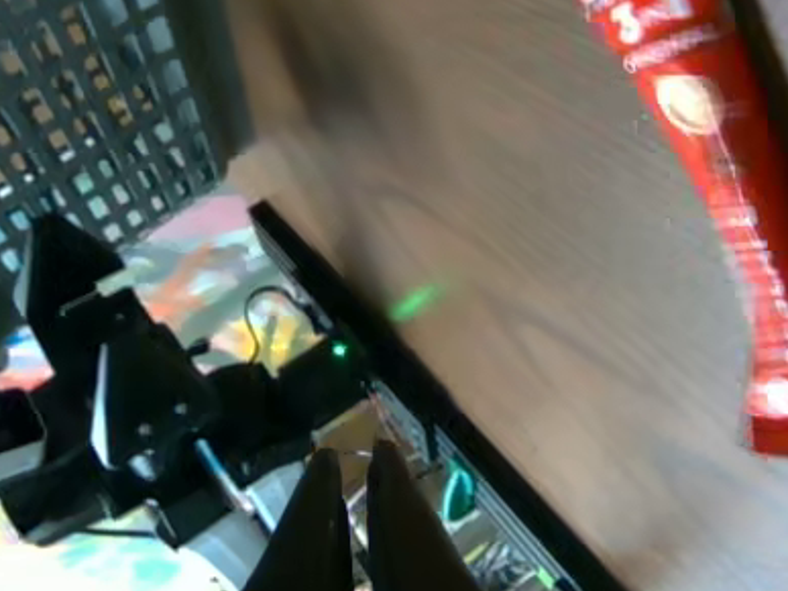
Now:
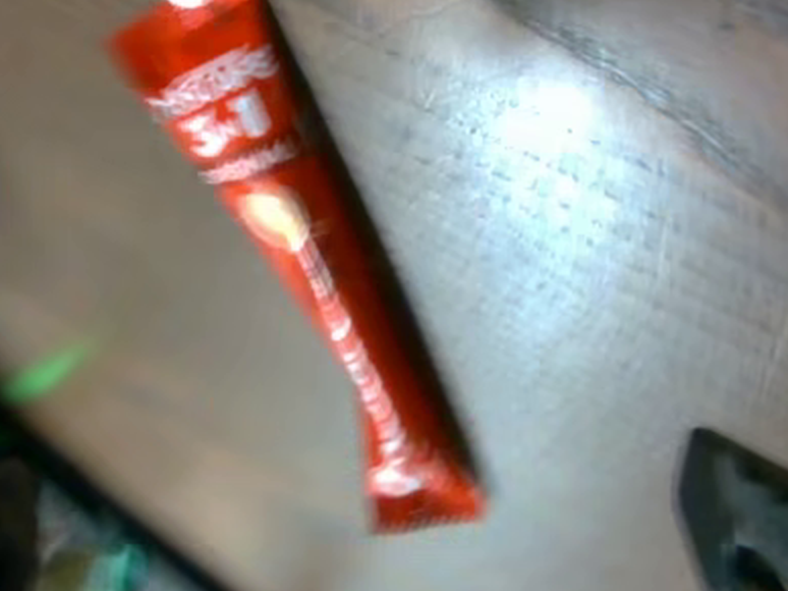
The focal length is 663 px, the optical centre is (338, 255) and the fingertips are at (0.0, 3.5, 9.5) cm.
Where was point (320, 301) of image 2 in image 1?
[722, 183]
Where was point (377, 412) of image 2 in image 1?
[780, 310]
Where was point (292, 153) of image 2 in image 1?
[713, 35]
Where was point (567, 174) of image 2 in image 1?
out of view
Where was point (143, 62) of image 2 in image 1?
out of view
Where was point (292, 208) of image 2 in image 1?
[708, 88]
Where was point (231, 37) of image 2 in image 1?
out of view
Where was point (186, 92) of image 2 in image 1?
out of view
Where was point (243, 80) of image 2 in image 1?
out of view
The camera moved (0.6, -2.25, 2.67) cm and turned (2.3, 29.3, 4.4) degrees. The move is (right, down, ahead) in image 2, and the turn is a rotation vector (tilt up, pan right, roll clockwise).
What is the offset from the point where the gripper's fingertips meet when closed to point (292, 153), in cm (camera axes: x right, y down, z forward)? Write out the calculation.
Same point in image 1: (713, 35)
Lens distortion: small
Without the rotation = (713, 35) rotated by (-2.3, -29.3, -4.4) degrees = (325, 78)
Shift in y = 78 − 153 = -75 px
Pixels from centre = 78 − 255 = -177 px
Depth = (focal length × move down − pixels from centre × move ahead) / shift = (663 × (-2.25) − (-177) × 2.67) / (-75) = (-1491.75 − (-472.59)) / (-75) = -1019.16 / (-75) = 13.6 cm
Right of the camera = (x − centre x) × depth / focal length = (292 − 338) × 13.6 / 663 = -0.9 cm
Down from the camera = (y − centre y) × depth / focal length = (153 − 255) × 13.6 / 663 = -2.1 cm
Offset = (right, down, depth) − fingertips = (-0.9, -2.1, 13.6) − (0.0, 3.5, 9.5) = (-0.9, -5.6, 4.1) cm
Between the fingers? no
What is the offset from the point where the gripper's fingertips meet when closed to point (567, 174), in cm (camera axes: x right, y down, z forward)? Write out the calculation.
Same point in image 1: out of view, so can't triangulate
Depth by eye ≈ 11.7 cm
Right of the camera = (x − centre x) × depth / focal length = (567 − 338) × 11.7 / 663 = 4.0 cm
Down from the camera = (y − centre y) × depth / focal length = (174 − 255) × 11.7 / 663 = -1.4 cm
Offset = (right, down, depth) − fingertips = (4.0, -1.4, 11.7) − (0.0, 3.5, 9.5) = (4.0, -4.9, 2.2) cm
Between the fingers? no
